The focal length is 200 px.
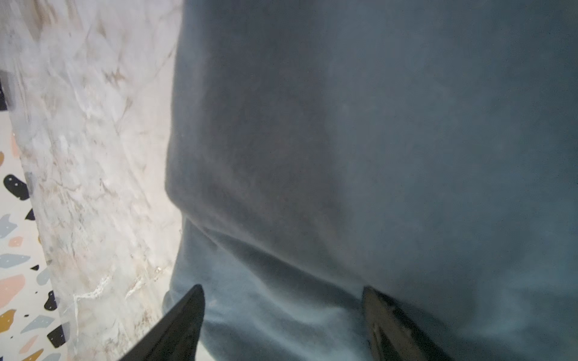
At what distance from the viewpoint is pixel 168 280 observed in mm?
189

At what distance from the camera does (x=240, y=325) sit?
0.131 meters

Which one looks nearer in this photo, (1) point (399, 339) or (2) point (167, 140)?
(1) point (399, 339)

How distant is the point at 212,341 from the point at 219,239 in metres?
0.076

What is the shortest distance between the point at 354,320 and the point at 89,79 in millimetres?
263

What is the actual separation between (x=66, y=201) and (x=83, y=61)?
0.189 metres

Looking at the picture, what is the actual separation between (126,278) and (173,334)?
22.5 cm

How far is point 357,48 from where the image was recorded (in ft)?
0.238

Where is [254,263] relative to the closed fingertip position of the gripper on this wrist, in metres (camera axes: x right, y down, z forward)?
(-0.016, -0.007, 0.017)

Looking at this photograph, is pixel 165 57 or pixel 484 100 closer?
pixel 484 100

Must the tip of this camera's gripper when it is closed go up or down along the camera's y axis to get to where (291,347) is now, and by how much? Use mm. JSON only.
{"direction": "down", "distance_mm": 38}

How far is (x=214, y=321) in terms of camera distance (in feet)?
0.459

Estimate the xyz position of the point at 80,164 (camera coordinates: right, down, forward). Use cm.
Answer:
(-22.5, -1.4, 22.3)

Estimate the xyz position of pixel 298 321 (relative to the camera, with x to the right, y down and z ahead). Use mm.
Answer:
(7, 71, 108)

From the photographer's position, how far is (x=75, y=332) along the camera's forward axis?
0.396 metres

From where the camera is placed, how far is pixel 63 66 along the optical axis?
19.4 centimetres

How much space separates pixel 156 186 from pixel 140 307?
0.158m

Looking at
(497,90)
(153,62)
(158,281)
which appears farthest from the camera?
(158,281)

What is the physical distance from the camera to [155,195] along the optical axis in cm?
16.9

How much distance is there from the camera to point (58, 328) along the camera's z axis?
18.09 inches

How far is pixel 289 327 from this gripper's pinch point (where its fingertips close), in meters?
0.032

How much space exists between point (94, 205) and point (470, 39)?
0.327 meters

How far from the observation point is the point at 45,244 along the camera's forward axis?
0.358 m

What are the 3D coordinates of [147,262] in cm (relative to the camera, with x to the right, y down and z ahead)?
(-13.7, 7.8, 20.1)

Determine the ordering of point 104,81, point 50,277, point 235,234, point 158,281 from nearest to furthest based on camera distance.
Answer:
point 235,234 → point 104,81 → point 158,281 → point 50,277

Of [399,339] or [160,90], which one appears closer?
[399,339]

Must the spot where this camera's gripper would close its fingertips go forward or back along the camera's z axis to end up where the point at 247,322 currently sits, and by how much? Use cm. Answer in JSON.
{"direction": "forward", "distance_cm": 3.3}
